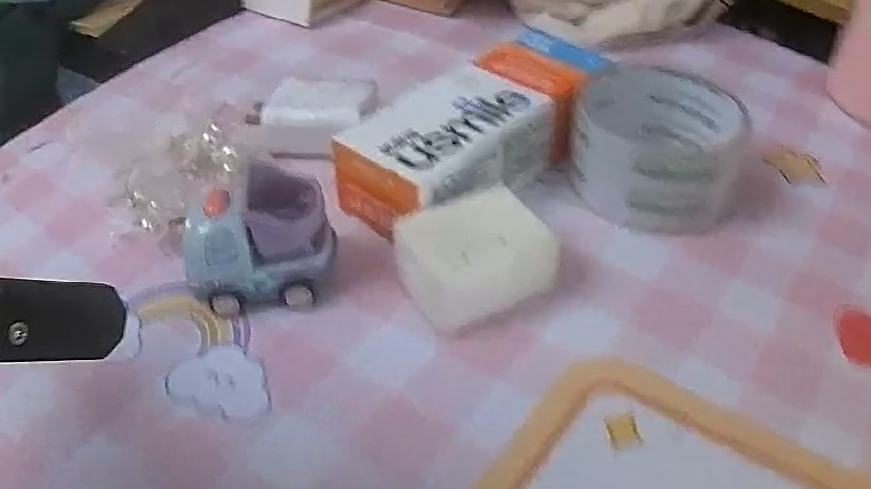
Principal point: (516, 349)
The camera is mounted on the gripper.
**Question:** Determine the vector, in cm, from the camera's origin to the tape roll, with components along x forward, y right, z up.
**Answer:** (30.4, 7.1, 6.4)

